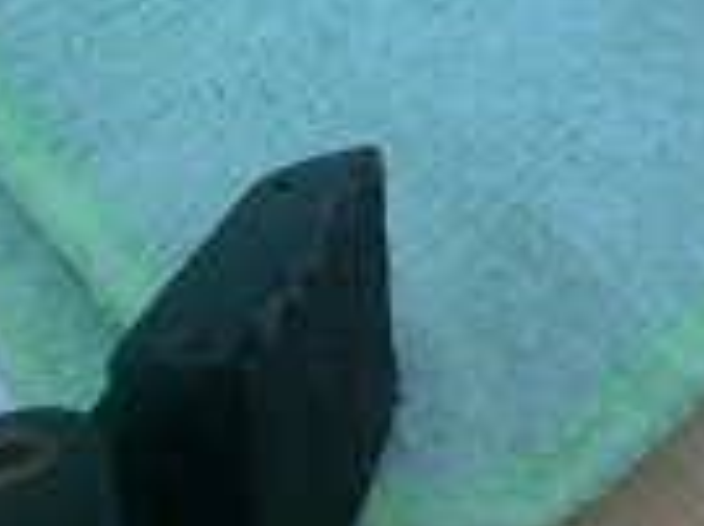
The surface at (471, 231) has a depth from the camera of 9.4 centimetres.
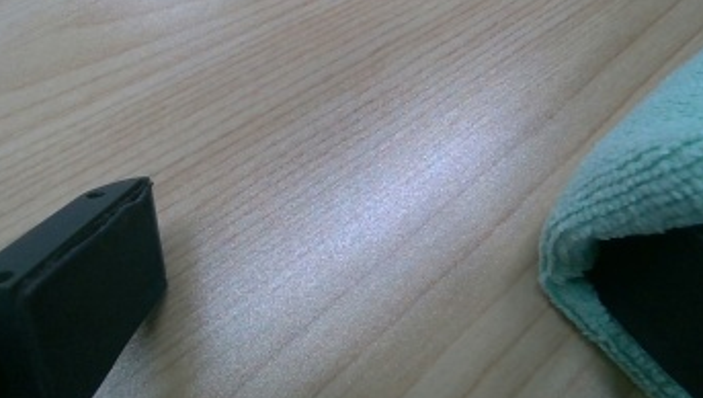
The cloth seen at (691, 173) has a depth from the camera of 6.3 centimetres.
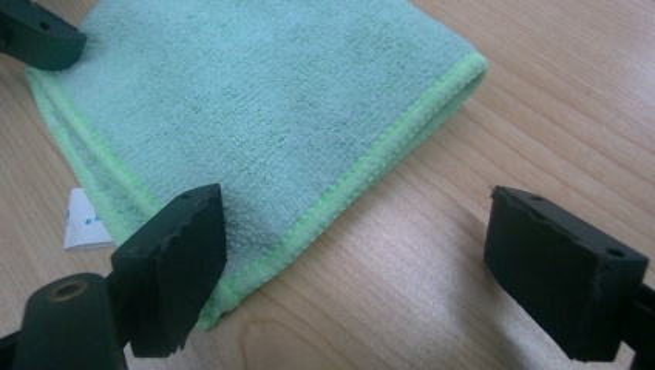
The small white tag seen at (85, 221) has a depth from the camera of 11.0 centimetres.
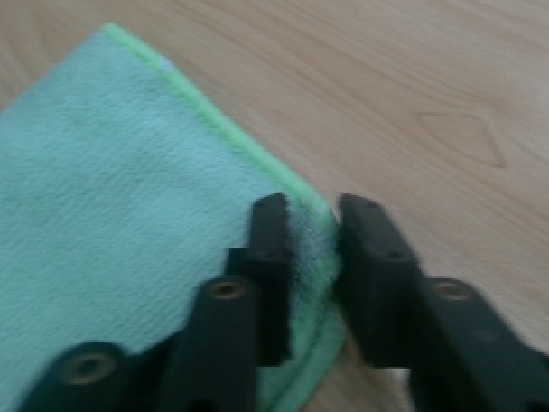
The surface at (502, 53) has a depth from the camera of 13.7 centimetres.
